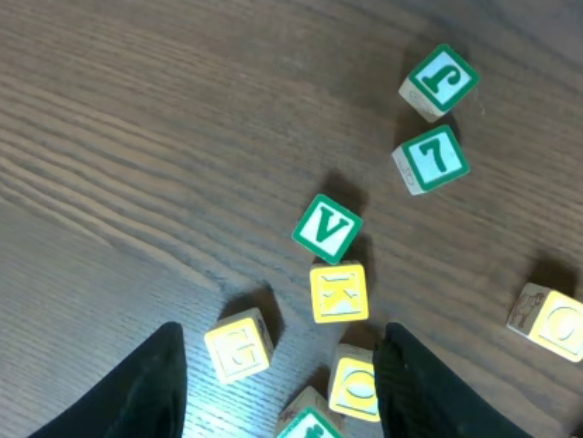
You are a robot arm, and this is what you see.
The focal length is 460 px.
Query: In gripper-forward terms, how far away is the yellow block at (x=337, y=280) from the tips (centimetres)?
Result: 13.5 cm.
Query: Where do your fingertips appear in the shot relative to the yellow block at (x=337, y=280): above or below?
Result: The fingertips appear below the yellow block at (x=337, y=280) in the shot.
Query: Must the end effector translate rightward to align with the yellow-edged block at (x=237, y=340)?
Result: nope
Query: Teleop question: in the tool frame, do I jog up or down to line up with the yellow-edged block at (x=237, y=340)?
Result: You'd move down.
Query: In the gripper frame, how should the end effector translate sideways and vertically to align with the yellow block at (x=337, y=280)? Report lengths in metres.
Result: You'd move 0.034 m right and 0.086 m down.
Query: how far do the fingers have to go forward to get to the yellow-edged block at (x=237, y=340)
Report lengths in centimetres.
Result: 12.2 cm more.
